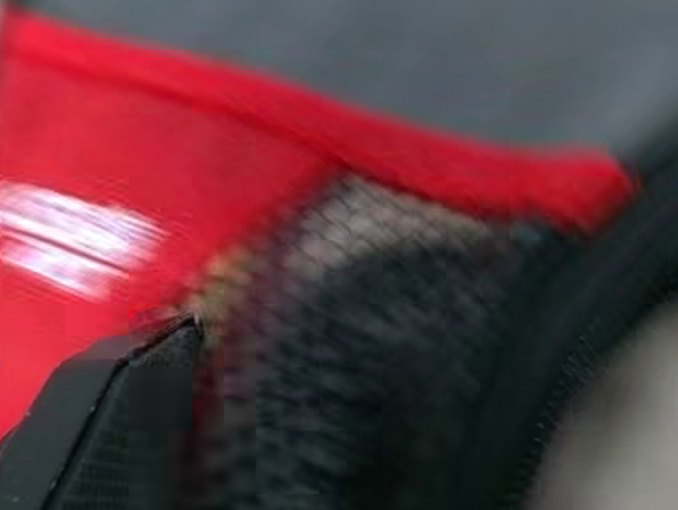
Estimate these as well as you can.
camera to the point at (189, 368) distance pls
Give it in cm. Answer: The point at (189, 368) has a depth from the camera of 9.9 centimetres.
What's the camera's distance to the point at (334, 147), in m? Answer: From the lens, the point at (334, 147) is about 0.121 metres away.
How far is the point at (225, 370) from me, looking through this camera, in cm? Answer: The estimated depth of the point at (225, 370) from the camera is 10.1 centimetres.
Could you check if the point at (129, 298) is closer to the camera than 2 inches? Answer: no
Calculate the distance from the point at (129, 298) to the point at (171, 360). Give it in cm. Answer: The vector from the point at (129, 298) to the point at (171, 360) has a length of 4.2 centimetres.
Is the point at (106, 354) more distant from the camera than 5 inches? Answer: no
